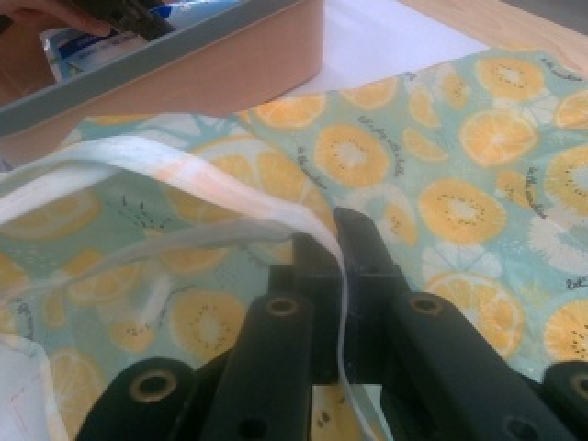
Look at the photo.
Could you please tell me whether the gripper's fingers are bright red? No, the gripper's fingers are black.
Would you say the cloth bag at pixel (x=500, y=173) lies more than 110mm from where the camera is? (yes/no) Yes
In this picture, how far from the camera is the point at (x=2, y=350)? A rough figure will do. About 214mm
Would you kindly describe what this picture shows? A black gripper is holding the pale edge of a green fabric item printed with yellow and orange fruit slices, with a pinkish bin holding some packets behind it on a table.
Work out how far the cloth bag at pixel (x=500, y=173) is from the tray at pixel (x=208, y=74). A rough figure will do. About 200mm
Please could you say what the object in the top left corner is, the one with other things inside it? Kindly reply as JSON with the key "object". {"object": "pinkish plastic bin with a grey rim"}
